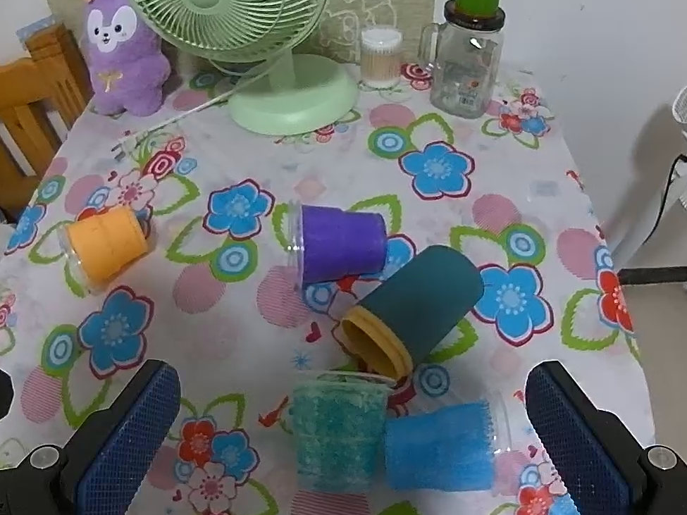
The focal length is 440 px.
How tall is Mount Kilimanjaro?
Mount Kilimanjaro is about 5,895 metres tall.
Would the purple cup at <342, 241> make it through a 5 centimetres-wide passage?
No
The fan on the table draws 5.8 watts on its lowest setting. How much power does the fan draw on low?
5.8 watts
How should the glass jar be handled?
Grip it firmly, without knocking it.
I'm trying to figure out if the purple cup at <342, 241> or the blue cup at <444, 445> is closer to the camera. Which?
blue cup
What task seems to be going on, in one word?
Tidying
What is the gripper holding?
The gripper is open and isn't holding anything.
